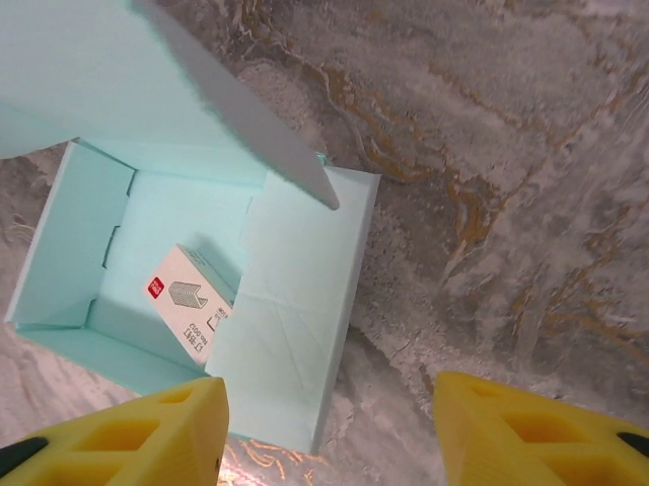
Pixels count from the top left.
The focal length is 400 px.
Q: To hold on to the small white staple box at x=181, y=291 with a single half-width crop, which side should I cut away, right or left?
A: right
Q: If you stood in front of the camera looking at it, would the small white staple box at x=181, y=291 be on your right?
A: yes
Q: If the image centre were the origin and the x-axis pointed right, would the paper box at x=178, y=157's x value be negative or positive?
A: negative
